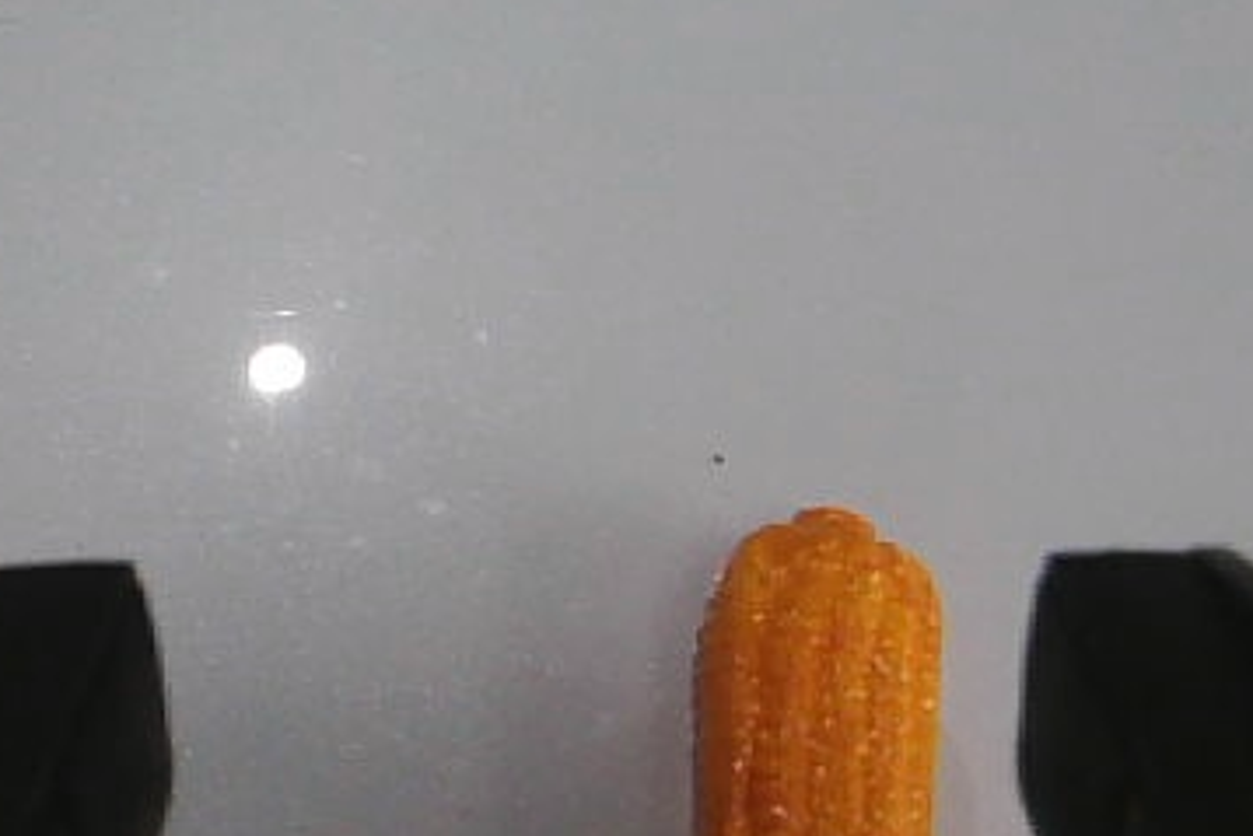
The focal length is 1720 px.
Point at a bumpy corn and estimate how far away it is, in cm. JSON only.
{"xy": [824, 627], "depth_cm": 31.9}
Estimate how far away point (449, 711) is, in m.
0.355
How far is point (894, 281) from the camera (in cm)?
41.8
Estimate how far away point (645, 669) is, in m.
0.361
